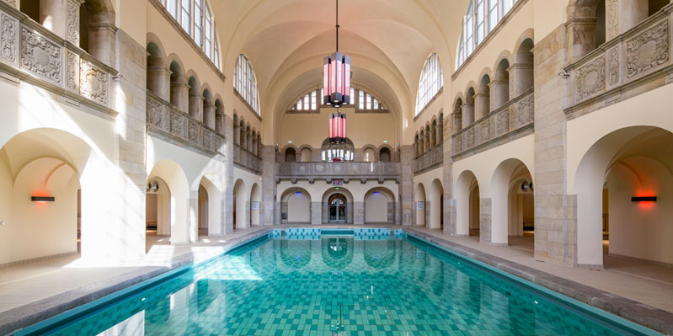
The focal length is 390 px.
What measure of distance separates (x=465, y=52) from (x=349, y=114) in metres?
14.5

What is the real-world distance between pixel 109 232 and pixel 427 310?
24.2 feet

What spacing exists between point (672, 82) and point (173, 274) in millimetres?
10310

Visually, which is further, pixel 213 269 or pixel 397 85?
pixel 397 85

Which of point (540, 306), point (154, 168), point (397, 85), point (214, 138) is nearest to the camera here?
point (540, 306)

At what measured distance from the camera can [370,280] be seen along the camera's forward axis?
9.52m

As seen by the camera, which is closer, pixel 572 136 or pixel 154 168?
pixel 572 136

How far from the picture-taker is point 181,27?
42.2ft

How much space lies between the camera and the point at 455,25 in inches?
659

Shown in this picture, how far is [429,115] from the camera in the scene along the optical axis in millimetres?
21922

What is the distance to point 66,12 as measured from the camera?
8.05 metres

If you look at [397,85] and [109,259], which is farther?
[397,85]

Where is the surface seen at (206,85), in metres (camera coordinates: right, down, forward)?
(-5.12, -3.26, 15.45)

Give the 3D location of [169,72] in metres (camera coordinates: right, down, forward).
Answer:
(-5.19, -2.96, 12.17)

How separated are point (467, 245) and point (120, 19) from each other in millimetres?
12040

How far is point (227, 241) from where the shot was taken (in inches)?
563

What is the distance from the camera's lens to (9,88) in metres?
6.32

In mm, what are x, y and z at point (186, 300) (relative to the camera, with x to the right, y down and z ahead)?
(-2859, 2521, 7465)

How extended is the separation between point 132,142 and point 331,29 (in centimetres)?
1458

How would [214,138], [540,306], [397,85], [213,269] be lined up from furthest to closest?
[397,85] → [214,138] → [213,269] → [540,306]

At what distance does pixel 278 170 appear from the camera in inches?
1080

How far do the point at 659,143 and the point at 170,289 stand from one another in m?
12.1

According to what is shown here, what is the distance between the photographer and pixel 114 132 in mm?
9328
